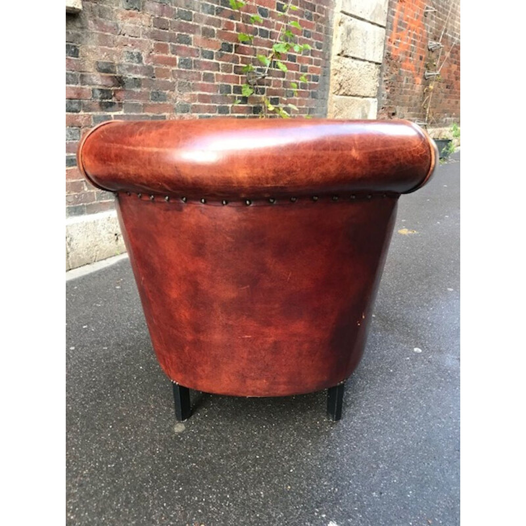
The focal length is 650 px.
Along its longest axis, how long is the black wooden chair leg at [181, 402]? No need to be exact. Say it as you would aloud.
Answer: Ten centimetres.
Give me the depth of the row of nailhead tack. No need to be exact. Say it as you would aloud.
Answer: One hundred forty-one centimetres.
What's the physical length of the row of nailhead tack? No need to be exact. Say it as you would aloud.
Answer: Sixty-one centimetres.
